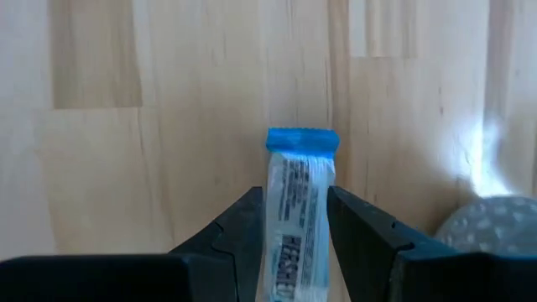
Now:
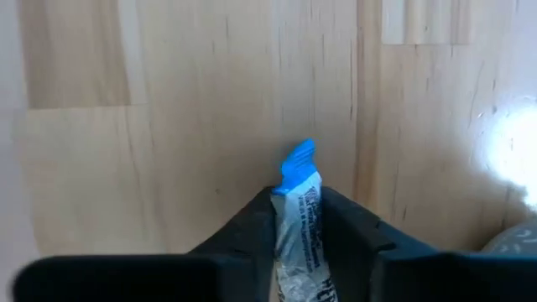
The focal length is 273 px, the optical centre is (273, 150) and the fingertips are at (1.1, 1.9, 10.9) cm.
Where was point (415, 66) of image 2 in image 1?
[377, 74]
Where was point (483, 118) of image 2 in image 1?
[433, 118]
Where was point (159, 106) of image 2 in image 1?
[167, 108]
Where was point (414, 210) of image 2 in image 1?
[384, 194]
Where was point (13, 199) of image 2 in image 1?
[35, 194]
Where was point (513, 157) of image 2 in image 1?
[459, 151]
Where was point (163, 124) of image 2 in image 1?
[170, 124]
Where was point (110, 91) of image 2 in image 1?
[124, 93]
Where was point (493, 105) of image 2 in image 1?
[440, 107]
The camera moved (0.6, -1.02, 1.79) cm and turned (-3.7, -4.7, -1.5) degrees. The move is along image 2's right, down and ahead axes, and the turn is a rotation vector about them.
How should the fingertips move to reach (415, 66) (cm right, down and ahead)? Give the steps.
Match in image 1: (377, 74)
Lens distortion: small
Without the rotation = (377, 74) rotated by (3.7, 4.7, 1.5) degrees = (408, 55)
Shift in y = 55 - 66 = -11 px
Pixels from centre = 55 - 150 = -95 px
Depth = (focal length * move down - pixels from centre * move ahead) / shift = (273 * (-1.02) - (-95) * 1.79) / (-11) = (-278.46 - (-170.05)) / (-11) = -108.41 / (-11) = 9.9 cm
Right of the camera = (x - centre x) * depth / focal length = (415 - 273) * 9.9 / 273 = 5.1 cm
Down from the camera = (y - centre y) * depth / focal length = (66 - 150) * 9.9 / 273 = -3.0 cm
Offset = (right, down, depth) - fingertips = (5.1, -3.0, 9.9) - (1.1, 1.9, 10.9) = (4.0, -4.9, -1.0) cm
Between the fingers? no
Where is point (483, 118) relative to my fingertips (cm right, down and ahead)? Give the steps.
Match in image 1: (433, 118)
Lens distortion: small
Without the rotation = (433, 118) rotated by (3.7, 4.7, 1.5) degrees = (468, 102)
Shift in y = 102 - 118 = -16 px
Pixels from centre = 102 - 150 = -48 px
Depth = (focal length * move down - pixels from centre * move ahead) / shift = (273 * (-1.02) - (-48) * 1.79) / (-16) = (-278.46 - (-85.92)) / (-16) = -192.54 / (-16) = 12.0 cm
Right of the camera = (x - centre x) * depth / focal length = (483 - 273) * 12.0 / 273 = 9.2 cm
Down from the camera = (y - centre y) * depth / focal length = (118 - 150) * 12.0 / 273 = -1.4 cm
Offset = (right, down, depth) - fingertips = (9.2, -1.4, 12.0) - (1.1, 1.9, 10.9) = (8.1, -3.3, 1.1) cm
Between the fingers? no
